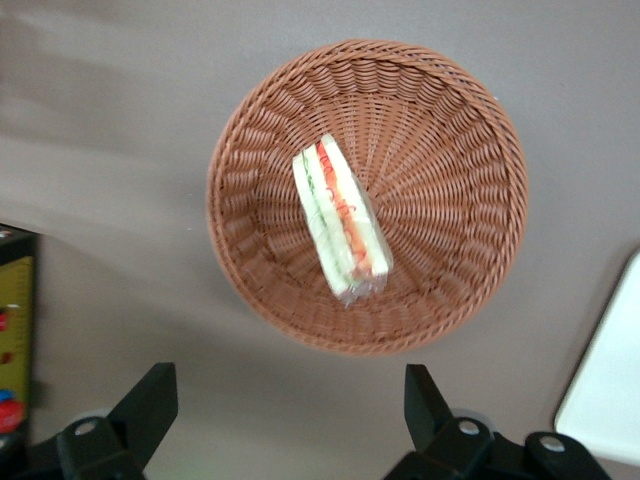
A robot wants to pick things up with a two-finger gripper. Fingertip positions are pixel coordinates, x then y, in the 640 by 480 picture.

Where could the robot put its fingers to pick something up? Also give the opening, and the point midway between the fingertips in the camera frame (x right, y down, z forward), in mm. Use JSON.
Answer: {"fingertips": [[298, 231], [377, 194]], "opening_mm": 74, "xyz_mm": [12, -27, 328]}

